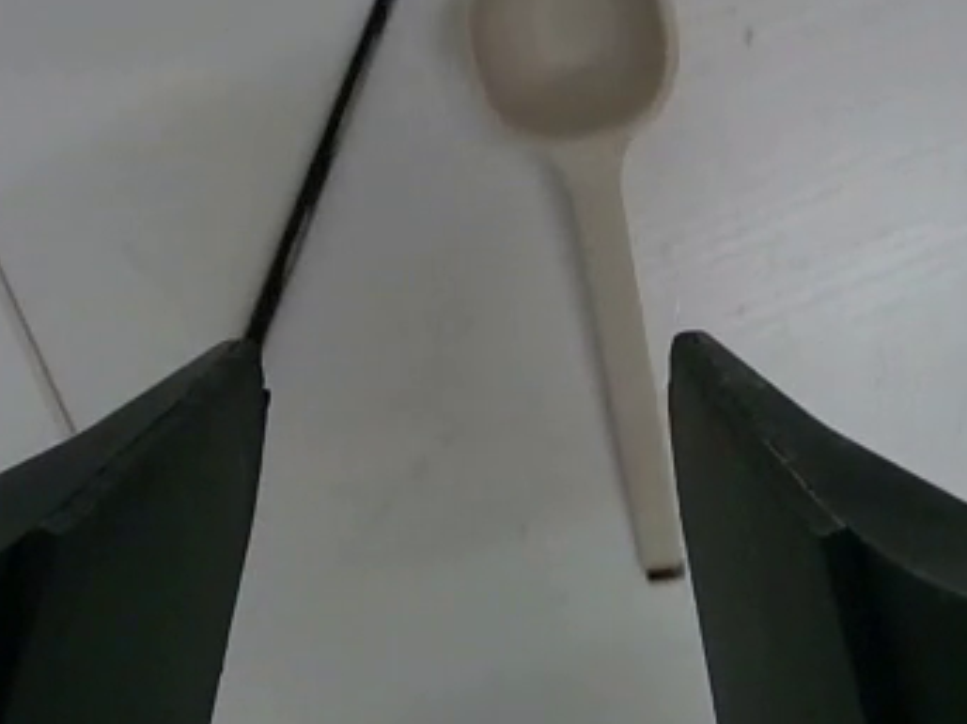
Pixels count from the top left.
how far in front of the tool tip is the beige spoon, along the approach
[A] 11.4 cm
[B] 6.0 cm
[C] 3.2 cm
A
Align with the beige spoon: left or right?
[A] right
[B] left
A
